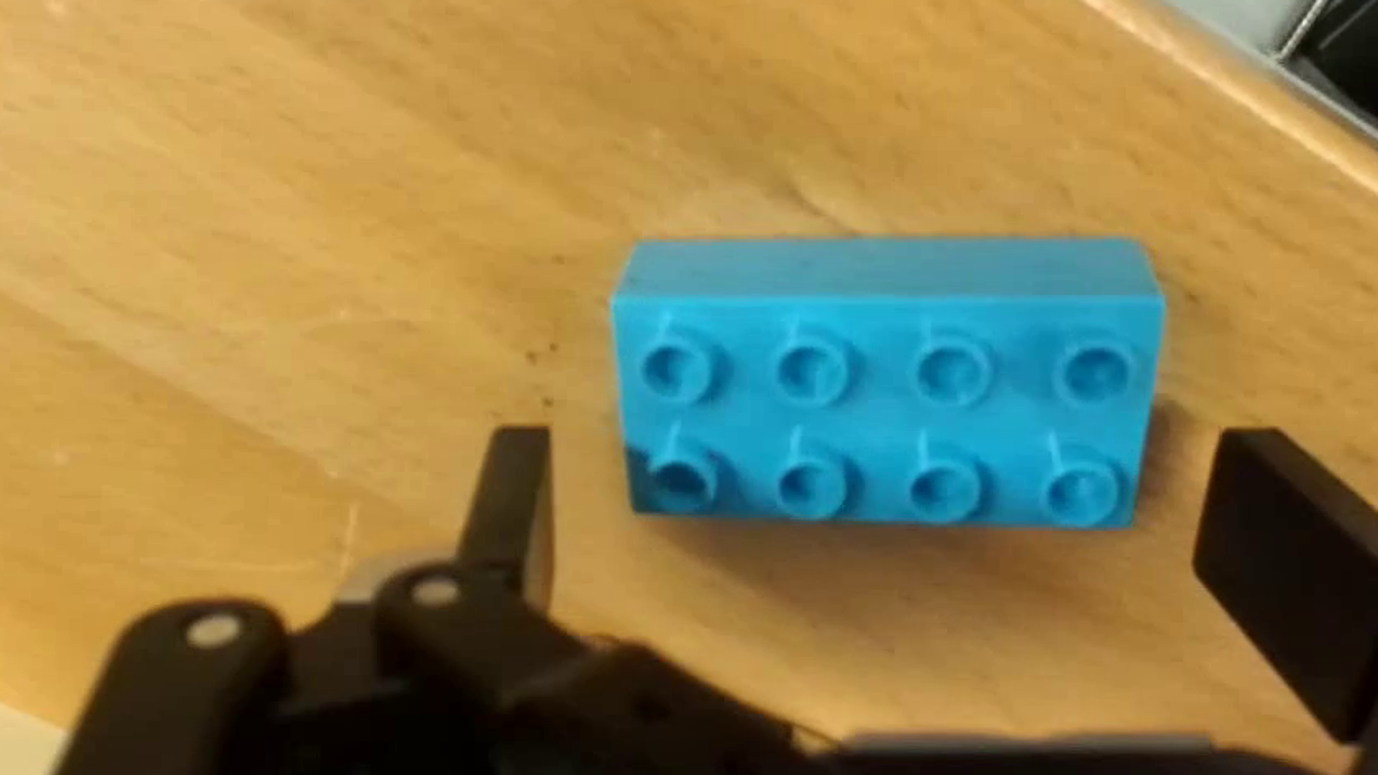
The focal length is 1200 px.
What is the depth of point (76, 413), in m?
0.22
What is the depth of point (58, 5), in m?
0.17
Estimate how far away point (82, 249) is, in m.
0.20
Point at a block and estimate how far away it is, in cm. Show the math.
Location: (888, 382)
Opposite edges: (619, 377), (1154, 384)
Span in the image = √((1154 − 619)² + (384 − 377)²) = 535 px
Physical span ≈ 6.8 cm
Distance from the camera = focal length × physical span ÷ span in the image = 1200 × 6.8 ÷ 535 = 15.3 cm
